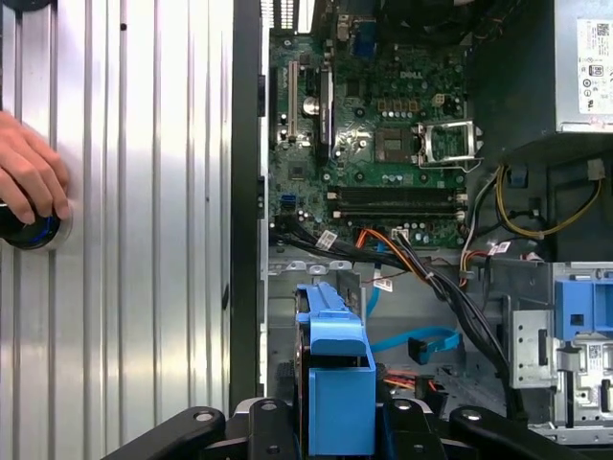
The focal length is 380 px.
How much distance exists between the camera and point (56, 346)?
1.420 feet

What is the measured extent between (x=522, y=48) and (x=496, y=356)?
0.281 m

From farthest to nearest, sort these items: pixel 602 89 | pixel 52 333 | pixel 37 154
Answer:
pixel 52 333
pixel 37 154
pixel 602 89

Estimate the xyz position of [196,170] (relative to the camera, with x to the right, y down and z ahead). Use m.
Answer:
(-0.127, -0.076, 0.448)

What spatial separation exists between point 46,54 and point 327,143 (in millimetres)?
357

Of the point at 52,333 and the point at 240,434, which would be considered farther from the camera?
the point at 52,333

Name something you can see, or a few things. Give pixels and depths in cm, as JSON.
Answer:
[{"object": "motherboard", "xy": [383, 144], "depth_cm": 43.8}, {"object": "round knob", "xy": [29, 231], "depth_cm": 39.6}]

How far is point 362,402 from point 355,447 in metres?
0.013

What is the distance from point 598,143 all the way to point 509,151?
0.071 metres

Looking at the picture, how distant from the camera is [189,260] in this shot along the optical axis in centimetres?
44.8

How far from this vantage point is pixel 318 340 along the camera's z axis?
120 mm

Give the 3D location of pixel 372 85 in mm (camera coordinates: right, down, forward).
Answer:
(79, -173, 441)

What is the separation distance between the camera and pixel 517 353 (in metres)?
0.293

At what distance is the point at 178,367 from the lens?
441mm

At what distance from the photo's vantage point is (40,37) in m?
0.443

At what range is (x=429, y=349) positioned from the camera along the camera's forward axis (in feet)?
0.841

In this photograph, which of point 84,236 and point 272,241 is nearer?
point 272,241

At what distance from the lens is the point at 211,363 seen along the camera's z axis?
444mm
